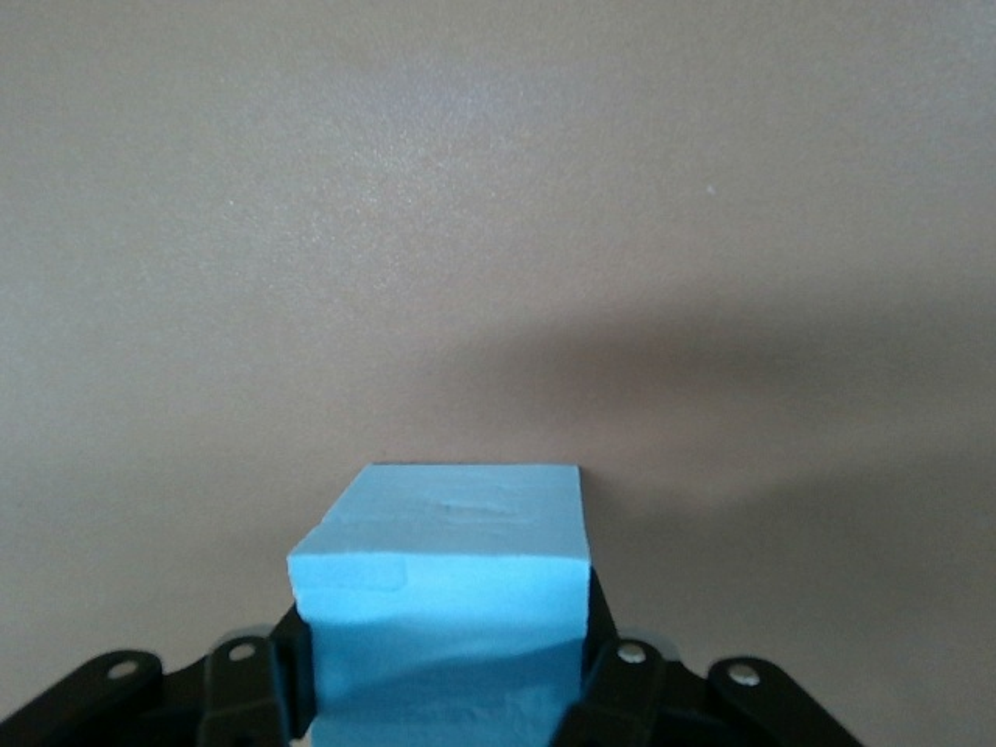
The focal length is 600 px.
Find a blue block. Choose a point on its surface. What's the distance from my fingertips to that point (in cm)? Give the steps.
Where the fingertips would meet: at (462, 595), depth ≈ 16.4 cm
Blue block: at (441, 576), depth ≈ 12.0 cm
Forward = object depth - fingertip depth = 12.0 - 16.4 = -4.4 cm
Right of the fingertips ≈ -0.1 cm
Down from the fingertips ≈ -2.0 cm
Straight-line distance = √(forward² + right² + down²) = √((-4.4)² + (-0.1)² + (-2.0)²) = 4.8 cm
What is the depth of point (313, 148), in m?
0.165
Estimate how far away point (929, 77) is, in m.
0.147
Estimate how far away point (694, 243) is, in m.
0.159
